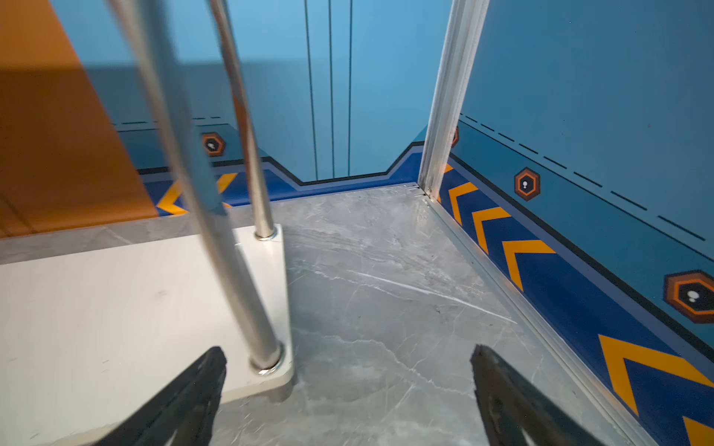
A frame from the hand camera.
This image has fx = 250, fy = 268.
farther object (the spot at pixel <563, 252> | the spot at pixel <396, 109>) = the spot at pixel <396, 109>
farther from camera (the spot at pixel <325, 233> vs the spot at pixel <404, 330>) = the spot at pixel <325, 233>
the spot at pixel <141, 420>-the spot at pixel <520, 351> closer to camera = the spot at pixel <141, 420>
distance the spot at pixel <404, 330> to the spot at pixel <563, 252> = 24 centimeters
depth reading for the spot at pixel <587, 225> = 31 centimeters
